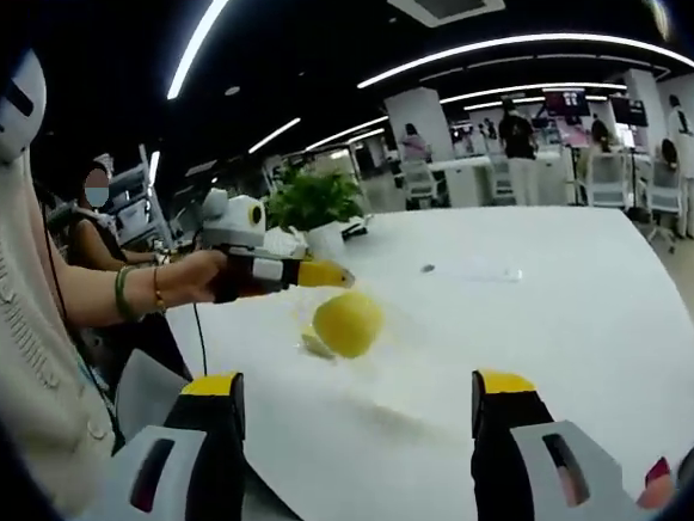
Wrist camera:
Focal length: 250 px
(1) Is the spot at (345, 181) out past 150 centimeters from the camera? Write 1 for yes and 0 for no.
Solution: 0
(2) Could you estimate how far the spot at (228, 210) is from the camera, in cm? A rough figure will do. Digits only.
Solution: 28
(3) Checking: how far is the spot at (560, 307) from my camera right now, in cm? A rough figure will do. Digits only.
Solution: 34
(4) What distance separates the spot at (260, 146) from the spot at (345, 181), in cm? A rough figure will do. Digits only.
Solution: 525
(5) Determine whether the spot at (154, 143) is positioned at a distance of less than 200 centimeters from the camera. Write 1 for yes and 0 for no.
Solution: 0
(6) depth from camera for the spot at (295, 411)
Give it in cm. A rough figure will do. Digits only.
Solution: 35
